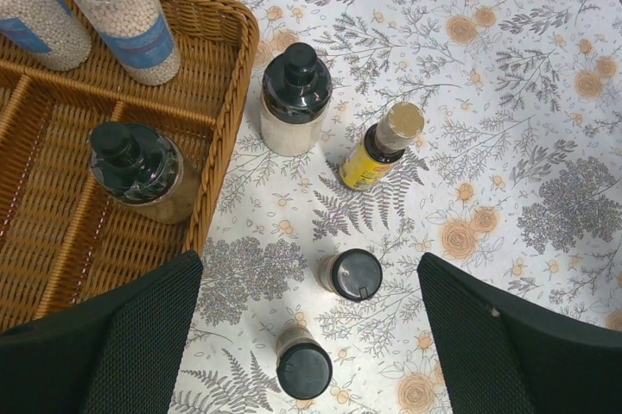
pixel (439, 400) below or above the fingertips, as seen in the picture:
Below.
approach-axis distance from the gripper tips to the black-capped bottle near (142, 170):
11 cm.
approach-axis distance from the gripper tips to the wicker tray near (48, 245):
12 cm.
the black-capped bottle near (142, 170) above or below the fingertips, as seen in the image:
Above.
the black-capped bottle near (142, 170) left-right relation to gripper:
Left.
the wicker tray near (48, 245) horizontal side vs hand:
Left.
